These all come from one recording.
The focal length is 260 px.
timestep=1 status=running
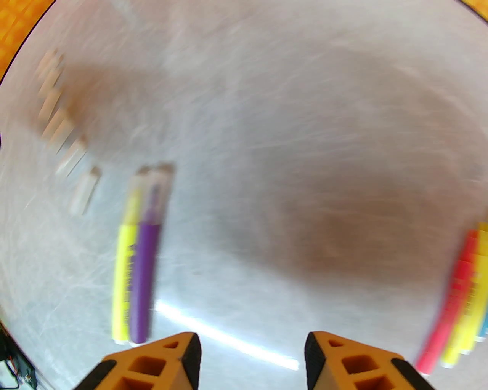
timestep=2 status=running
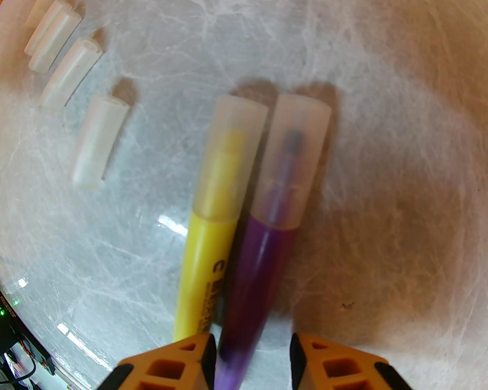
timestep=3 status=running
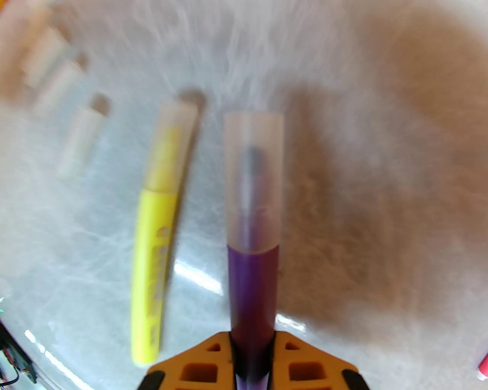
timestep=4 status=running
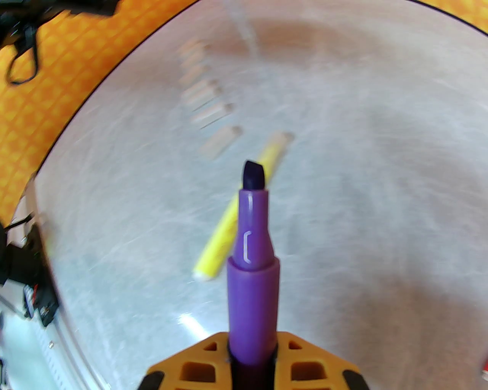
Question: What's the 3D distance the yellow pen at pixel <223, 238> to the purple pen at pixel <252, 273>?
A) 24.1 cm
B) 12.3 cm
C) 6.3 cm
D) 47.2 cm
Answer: B) 12.3 cm

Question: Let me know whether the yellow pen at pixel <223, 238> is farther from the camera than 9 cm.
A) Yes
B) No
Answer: A) Yes

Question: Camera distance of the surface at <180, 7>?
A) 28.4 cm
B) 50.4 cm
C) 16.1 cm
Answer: B) 50.4 cm

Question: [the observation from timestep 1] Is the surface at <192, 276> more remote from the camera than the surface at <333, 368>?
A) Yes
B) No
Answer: A) Yes

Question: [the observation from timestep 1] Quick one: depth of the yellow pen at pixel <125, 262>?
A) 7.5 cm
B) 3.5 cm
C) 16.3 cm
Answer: C) 16.3 cm

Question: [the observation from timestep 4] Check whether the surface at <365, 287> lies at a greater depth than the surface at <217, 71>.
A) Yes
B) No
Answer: B) No

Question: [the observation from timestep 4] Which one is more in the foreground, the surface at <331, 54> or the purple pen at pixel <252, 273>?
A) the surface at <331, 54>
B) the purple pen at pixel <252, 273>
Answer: B) the purple pen at pixel <252, 273>

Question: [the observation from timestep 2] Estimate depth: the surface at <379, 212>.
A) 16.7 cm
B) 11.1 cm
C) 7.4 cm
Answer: C) 7.4 cm

